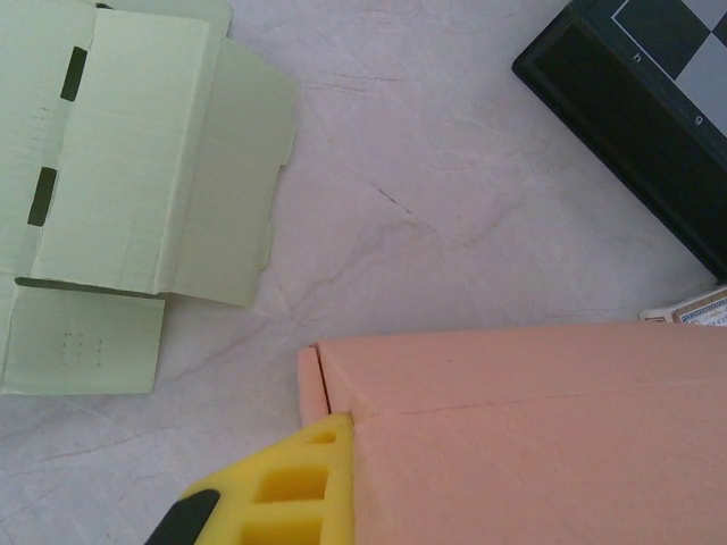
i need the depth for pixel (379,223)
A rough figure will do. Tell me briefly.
Measured from the camera, pixel (379,223) is 0.20 m away.
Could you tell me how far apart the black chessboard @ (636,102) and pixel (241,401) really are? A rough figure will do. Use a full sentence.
As the crow flies, the black chessboard @ (636,102) to pixel (241,401) is 0.21 m.
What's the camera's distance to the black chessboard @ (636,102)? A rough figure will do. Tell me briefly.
The camera depth at the black chessboard @ (636,102) is 0.20 m.
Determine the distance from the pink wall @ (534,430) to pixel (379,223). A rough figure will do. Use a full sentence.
The distance separating the pink wall @ (534,430) and pixel (379,223) is roughly 0.14 m.
